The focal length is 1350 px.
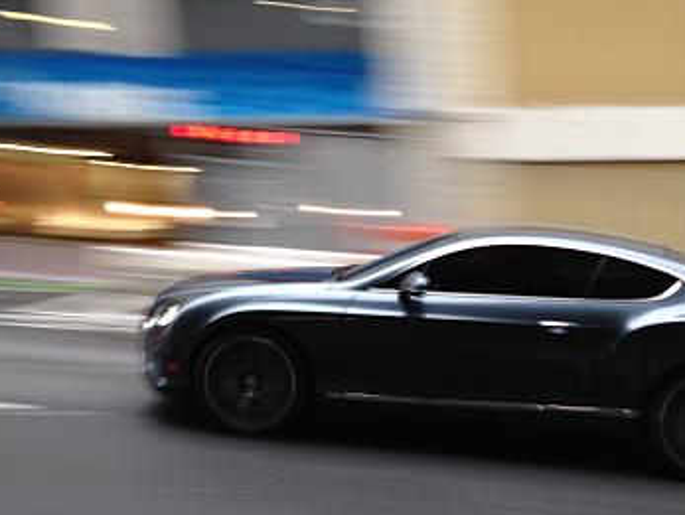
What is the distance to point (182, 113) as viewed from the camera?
18457mm

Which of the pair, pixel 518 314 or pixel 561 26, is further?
pixel 561 26

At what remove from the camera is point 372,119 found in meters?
17.9

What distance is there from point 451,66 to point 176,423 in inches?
426

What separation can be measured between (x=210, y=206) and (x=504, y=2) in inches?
187

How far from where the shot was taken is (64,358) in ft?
32.9

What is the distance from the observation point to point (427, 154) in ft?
58.3

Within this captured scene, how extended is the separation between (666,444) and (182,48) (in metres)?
12.6

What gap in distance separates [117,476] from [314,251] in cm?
965

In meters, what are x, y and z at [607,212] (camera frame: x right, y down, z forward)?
(3.33, -0.57, 16.94)

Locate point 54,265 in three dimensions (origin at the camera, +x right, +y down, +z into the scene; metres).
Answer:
(-3.35, 0.09, 15.87)

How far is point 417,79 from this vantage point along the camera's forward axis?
17.9 meters

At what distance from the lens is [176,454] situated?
731cm

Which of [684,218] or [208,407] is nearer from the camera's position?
[208,407]

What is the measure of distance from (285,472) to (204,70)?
12.2 m

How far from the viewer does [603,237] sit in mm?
7770

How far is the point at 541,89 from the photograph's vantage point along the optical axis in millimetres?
18028

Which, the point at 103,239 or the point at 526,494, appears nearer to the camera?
the point at 526,494

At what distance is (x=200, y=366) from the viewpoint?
7.75 metres

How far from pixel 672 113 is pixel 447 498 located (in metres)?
11.9

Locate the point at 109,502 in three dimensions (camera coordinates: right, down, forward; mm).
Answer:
(-1113, 1171, 6490)
